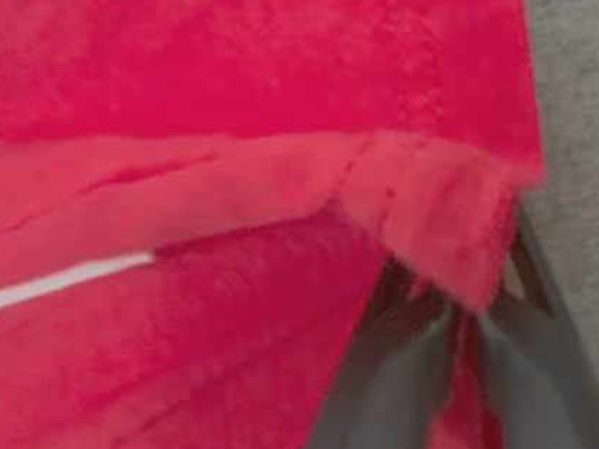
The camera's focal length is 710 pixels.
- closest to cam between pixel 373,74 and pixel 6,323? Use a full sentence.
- Pixel 373,74 and pixel 6,323 differ in depth, and the closer of them is pixel 373,74.
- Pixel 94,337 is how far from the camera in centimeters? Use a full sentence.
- Looking through the camera, pixel 94,337 is about 12.0 cm away.
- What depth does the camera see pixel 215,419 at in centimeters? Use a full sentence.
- Relative to the camera, pixel 215,419 sits at a depth of 11.7 cm.
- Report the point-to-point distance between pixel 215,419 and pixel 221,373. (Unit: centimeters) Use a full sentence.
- The estimated distance from pixel 221,373 to pixel 215,419 is 0.7 cm.
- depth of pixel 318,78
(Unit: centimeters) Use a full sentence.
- Measured from the camera, pixel 318,78 is 10.2 cm away.
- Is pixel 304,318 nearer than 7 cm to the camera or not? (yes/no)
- No
